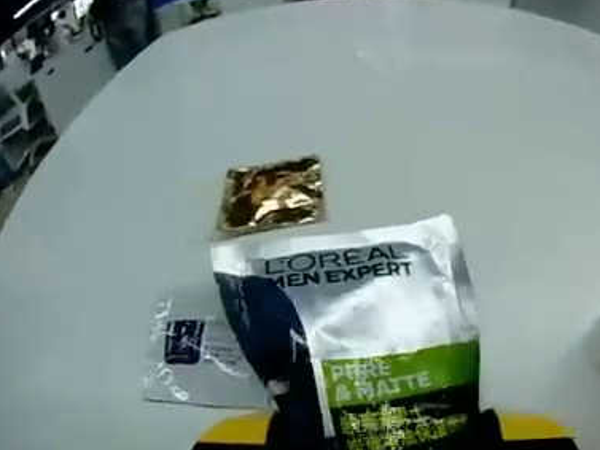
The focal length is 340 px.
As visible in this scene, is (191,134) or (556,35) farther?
(556,35)

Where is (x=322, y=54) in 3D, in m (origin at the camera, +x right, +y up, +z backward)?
(0.018, 0.215, -0.386)

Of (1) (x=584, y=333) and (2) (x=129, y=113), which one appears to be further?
(2) (x=129, y=113)

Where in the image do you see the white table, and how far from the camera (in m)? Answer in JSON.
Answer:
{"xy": [500, 134], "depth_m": 0.229}

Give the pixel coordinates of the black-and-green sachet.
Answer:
(365,388)

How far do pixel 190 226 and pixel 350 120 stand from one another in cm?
14.7

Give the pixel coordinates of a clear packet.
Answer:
(199, 353)

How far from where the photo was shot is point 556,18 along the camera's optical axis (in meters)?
1.827

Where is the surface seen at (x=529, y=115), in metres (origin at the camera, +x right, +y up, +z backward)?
(0.204, 0.112, -0.249)

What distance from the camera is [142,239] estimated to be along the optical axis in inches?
8.09

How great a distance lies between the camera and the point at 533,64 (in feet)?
1.154

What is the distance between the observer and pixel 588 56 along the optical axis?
0.427 m

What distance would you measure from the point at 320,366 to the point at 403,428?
0.120ft

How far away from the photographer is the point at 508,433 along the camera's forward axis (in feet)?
0.222

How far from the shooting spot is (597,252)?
14.1 cm

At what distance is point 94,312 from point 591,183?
1.150ft

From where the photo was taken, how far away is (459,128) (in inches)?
9.37

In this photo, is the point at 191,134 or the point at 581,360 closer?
the point at 581,360

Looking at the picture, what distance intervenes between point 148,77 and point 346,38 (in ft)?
1.020

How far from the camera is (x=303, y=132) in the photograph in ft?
0.839
